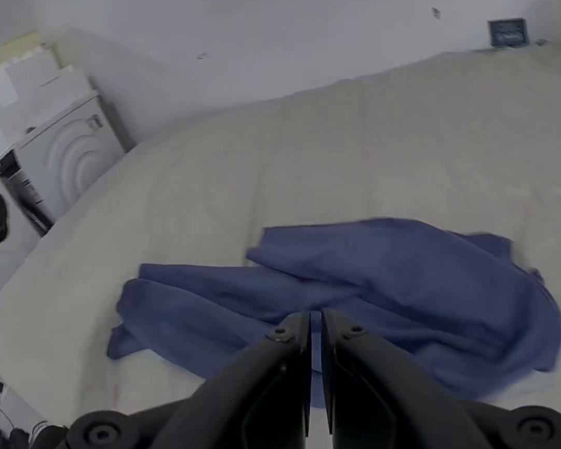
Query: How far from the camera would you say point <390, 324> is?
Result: 27 centimeters from the camera.
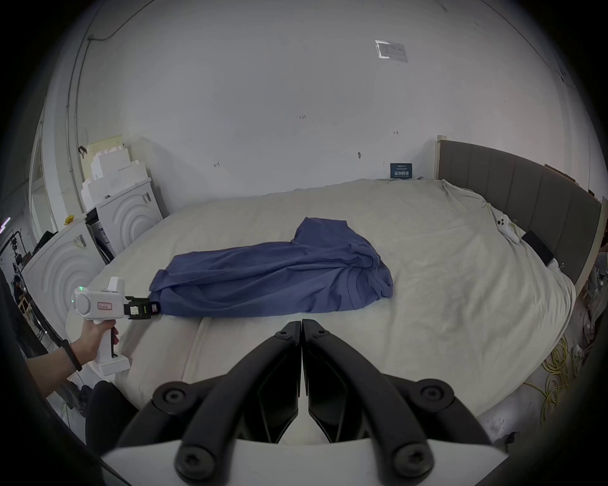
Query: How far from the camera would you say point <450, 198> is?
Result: 66 centimeters from the camera.
